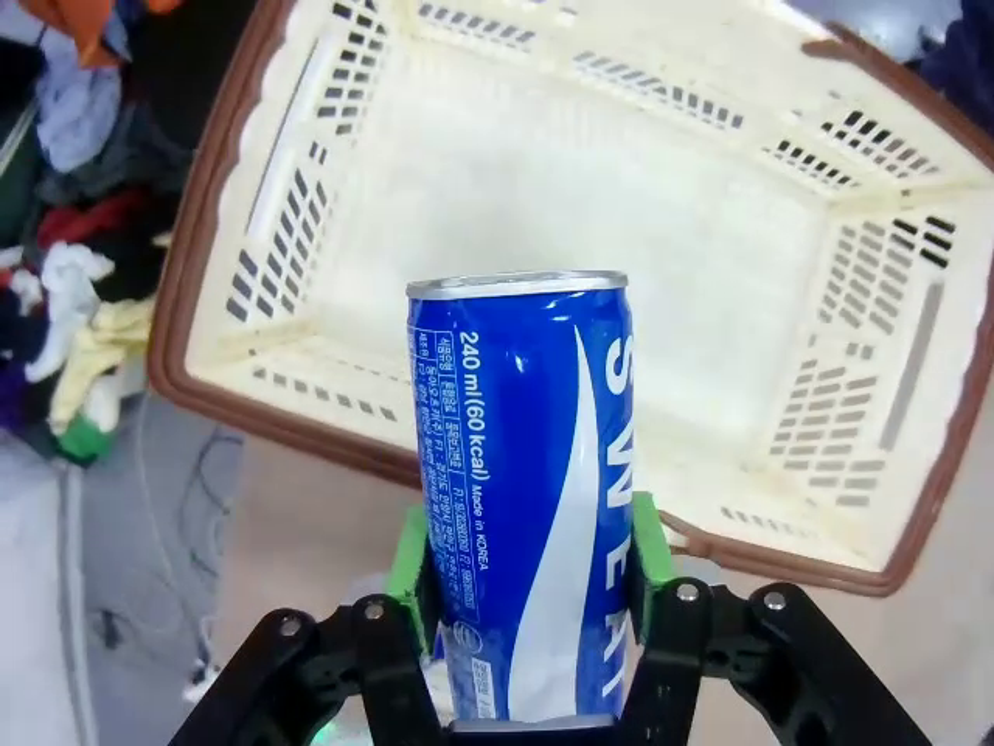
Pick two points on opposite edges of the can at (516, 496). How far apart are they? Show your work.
Actual size ≈ 4.6 cm
Opposite edges: (424, 503), (632, 489)
Size in pixels = √((632 − 424)² + (503 − 489)²) = 208 px
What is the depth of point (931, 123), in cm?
20.4
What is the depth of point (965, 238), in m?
0.240
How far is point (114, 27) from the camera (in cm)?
73.2
